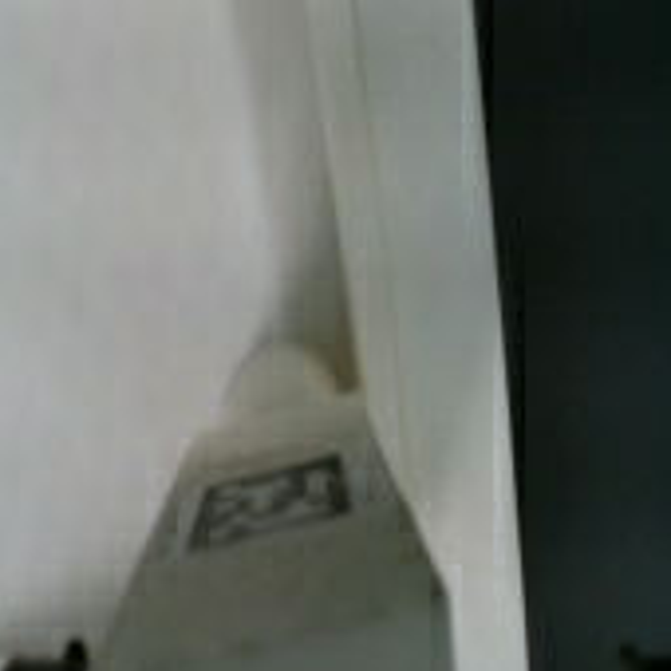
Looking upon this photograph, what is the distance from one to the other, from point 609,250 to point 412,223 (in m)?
0.063

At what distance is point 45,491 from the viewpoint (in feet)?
0.461

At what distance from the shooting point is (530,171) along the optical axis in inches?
5.78

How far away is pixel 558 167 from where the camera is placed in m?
0.147

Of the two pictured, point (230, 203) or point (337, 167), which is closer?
point (337, 167)

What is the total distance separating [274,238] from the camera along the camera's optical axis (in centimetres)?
13.9

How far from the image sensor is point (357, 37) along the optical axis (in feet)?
0.360

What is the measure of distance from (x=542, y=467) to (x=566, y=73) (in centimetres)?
5.3

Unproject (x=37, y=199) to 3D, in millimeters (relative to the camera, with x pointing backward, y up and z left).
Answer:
(-132, 16, 64)

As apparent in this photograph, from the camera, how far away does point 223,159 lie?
0.135m

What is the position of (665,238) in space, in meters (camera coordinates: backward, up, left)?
(-0.153, 0.013, -0.078)

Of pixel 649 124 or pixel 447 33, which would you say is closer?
pixel 447 33

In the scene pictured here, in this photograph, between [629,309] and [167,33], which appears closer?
[167,33]

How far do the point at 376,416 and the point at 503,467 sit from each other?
0.086 feet

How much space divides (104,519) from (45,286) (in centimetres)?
3.3

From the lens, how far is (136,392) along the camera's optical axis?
5.51 inches

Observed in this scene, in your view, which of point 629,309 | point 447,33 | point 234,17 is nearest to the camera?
point 447,33

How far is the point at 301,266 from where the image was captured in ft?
0.460

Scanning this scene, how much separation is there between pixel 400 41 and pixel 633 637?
0.376 ft

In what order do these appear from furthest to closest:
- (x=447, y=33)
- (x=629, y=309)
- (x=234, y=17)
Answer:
1. (x=629, y=309)
2. (x=234, y=17)
3. (x=447, y=33)

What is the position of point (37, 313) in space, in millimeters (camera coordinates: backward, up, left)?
(-135, 3, 66)

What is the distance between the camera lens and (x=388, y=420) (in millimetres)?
120

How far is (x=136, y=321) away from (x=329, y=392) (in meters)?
0.044
